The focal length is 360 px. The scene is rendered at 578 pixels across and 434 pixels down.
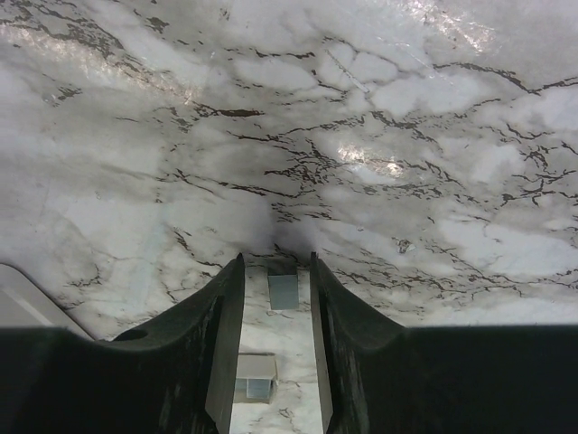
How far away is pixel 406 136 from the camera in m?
0.119

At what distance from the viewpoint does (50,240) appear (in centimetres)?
14.0

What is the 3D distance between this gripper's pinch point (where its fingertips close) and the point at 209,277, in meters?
0.031

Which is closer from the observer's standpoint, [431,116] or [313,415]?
[431,116]

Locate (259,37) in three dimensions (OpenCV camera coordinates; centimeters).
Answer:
(-0.9, -5.1, 10.0)

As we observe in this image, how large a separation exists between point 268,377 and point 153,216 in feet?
0.336

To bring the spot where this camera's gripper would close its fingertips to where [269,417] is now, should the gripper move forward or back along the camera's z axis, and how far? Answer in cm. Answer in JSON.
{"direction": "forward", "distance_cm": 8.5}

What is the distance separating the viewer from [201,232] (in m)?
0.141

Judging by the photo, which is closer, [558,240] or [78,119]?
[78,119]

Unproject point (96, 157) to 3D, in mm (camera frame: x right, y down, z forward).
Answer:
(-66, -21, 120)

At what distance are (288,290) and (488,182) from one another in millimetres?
91

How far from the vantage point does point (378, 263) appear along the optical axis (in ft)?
0.505

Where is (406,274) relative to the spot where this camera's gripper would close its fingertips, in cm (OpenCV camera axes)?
(5.8, 0.5, 0.9)

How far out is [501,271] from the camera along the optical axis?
160mm

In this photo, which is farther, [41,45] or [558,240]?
[558,240]

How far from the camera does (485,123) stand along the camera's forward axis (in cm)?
11.7

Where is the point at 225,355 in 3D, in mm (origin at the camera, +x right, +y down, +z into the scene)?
(-19, 40, 103)

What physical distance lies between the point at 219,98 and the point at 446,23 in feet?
0.228

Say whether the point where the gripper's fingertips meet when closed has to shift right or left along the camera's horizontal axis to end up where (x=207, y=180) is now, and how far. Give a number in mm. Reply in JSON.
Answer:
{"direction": "left", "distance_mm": 24}

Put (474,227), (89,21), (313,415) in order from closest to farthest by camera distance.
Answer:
1. (89,21)
2. (474,227)
3. (313,415)

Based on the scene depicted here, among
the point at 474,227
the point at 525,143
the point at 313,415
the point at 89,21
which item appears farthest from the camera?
the point at 313,415

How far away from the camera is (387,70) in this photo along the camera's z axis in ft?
0.349

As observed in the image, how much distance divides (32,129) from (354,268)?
129 mm

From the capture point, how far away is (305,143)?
0.392 feet

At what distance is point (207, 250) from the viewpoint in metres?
0.146

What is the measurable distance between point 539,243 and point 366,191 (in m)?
0.084

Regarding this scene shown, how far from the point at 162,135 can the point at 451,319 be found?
16.0cm
